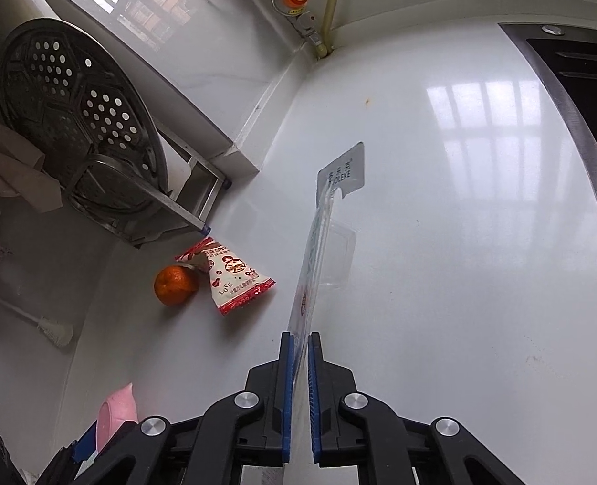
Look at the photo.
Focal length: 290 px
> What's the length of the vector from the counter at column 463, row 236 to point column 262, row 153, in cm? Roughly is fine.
26 centimetres
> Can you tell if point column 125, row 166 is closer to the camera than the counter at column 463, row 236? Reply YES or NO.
NO
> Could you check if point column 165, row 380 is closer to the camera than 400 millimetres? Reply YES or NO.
YES
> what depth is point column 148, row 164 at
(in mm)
It's 264 millimetres away.
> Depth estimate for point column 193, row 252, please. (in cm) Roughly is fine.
About 27 centimetres.
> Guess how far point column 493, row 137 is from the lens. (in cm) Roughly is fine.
Close to 19 centimetres.
